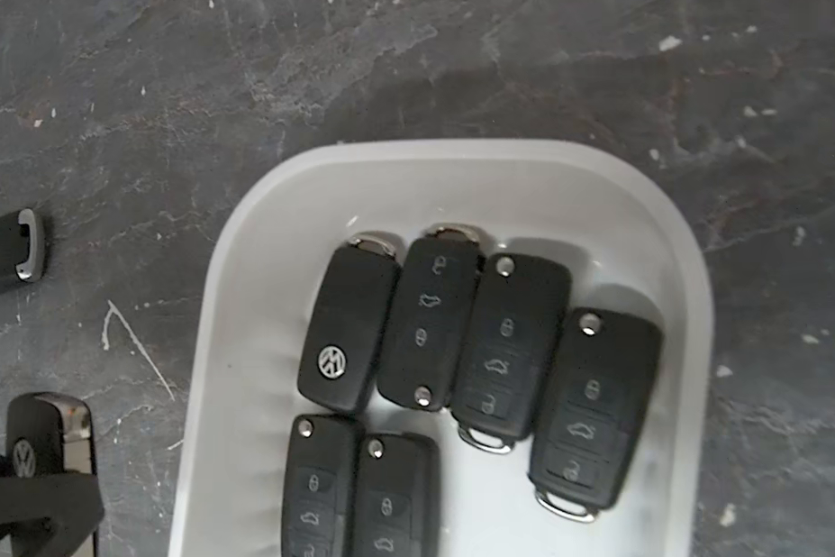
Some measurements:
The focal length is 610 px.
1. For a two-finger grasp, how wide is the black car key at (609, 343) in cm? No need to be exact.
about 3 cm
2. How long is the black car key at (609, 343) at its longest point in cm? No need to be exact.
about 7 cm
